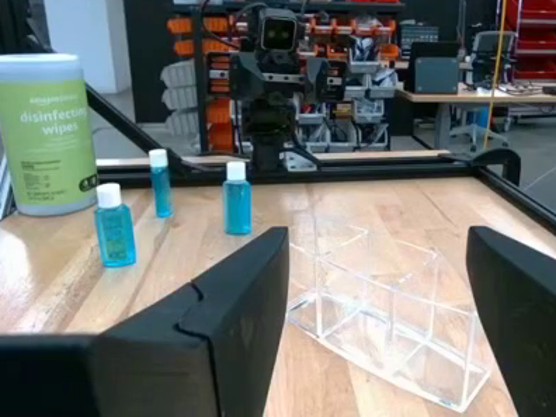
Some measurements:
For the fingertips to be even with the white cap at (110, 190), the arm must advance 0.340 metres.
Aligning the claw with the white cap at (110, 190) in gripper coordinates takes 0.248 metres to the left and 0.134 metres down.
